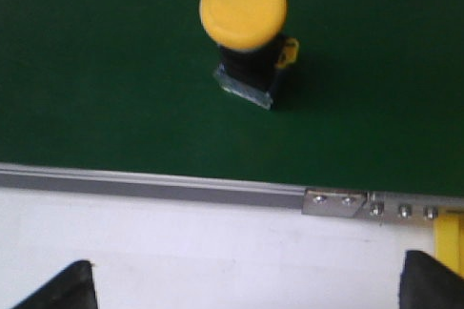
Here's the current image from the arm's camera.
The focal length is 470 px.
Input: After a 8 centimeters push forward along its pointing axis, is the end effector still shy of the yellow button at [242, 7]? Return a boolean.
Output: true
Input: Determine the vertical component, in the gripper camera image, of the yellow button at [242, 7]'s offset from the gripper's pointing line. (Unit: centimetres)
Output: up by 6.3
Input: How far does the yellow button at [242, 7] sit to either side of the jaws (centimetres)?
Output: left by 0.5
